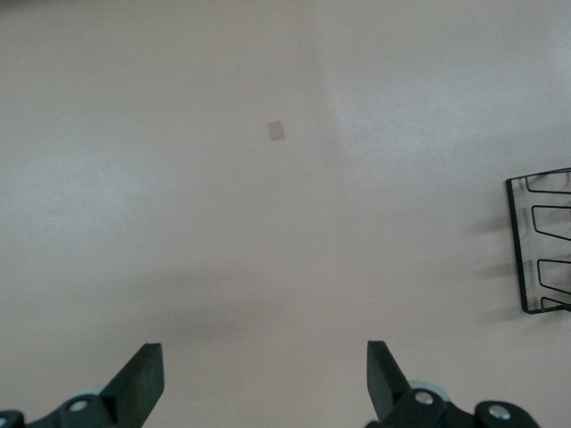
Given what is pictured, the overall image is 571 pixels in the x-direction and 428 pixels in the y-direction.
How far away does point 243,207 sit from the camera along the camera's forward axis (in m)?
0.563

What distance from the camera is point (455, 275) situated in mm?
565

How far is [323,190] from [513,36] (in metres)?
0.382

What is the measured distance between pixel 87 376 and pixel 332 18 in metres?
0.720

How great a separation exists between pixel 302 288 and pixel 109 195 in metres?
0.353

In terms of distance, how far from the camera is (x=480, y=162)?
55.1 centimetres

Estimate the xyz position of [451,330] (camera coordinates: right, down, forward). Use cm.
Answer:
(27.2, 18.7, 57.2)

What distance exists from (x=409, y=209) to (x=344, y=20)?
316 mm

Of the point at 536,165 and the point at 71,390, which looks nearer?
the point at 536,165

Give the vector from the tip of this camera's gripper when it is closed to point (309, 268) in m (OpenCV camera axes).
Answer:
(0.045, 0.021, 0.405)

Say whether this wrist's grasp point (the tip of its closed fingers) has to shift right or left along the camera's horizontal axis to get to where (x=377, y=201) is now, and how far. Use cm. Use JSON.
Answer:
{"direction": "right", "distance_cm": 15.5}

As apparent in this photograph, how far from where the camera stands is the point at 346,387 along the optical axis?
1.909ft

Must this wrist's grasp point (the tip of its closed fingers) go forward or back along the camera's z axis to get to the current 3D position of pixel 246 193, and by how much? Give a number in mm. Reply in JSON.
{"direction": "forward", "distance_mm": 398}

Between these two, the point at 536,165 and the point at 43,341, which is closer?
the point at 536,165

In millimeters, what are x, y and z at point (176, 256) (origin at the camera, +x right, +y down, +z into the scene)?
(-185, 64, 571)

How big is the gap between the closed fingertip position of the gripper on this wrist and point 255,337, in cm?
43.9

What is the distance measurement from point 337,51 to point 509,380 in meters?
0.613

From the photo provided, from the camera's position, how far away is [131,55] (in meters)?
0.549

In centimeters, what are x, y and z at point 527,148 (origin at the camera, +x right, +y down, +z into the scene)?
(38.3, -11.1, 54.8)

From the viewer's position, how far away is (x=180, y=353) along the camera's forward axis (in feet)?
1.913

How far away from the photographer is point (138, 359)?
133mm

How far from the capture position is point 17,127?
56.0 cm

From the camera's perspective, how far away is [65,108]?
0.556 meters

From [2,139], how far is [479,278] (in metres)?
0.816
